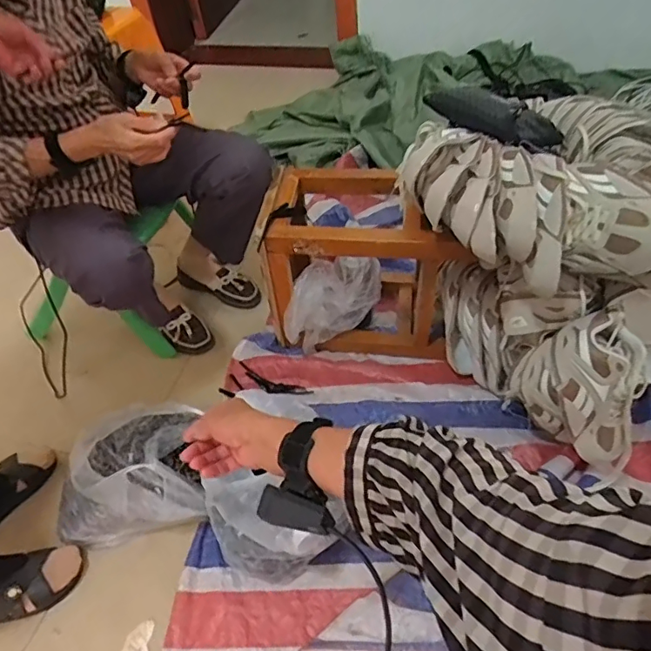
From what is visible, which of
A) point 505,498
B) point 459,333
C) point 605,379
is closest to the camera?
point 505,498

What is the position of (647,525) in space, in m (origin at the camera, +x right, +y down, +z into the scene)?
(0.125, 0.077, 0.204)

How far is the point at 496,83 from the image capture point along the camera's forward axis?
1.748 meters

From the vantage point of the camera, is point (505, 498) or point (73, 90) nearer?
point (505, 498)

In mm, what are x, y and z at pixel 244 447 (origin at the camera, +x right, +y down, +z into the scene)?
(-83, 124, 533)

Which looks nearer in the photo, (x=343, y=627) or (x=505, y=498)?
(x=505, y=498)

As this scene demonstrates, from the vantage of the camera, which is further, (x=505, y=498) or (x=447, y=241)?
(x=447, y=241)

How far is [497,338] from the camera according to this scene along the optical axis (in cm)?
94.4

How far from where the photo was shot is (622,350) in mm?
760

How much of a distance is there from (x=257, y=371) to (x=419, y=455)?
73.3 cm

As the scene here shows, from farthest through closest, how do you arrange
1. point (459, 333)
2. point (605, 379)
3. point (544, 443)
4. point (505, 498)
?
point (459, 333) → point (544, 443) → point (605, 379) → point (505, 498)

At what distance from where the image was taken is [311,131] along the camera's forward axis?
66.28 inches

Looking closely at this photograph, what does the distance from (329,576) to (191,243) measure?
31.79 inches

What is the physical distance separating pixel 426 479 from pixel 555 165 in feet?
1.850

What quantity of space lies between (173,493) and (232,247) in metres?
0.510

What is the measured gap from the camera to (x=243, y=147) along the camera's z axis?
93.0 cm

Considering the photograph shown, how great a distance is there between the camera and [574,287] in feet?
2.677

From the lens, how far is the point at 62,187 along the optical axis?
0.954 metres

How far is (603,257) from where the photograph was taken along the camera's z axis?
2.343 feet

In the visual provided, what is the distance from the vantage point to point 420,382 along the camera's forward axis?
104.7 centimetres

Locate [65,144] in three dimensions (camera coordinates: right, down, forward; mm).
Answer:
(-413, -289, 837)

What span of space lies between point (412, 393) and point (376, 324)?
0.678ft

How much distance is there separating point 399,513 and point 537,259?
0.452m
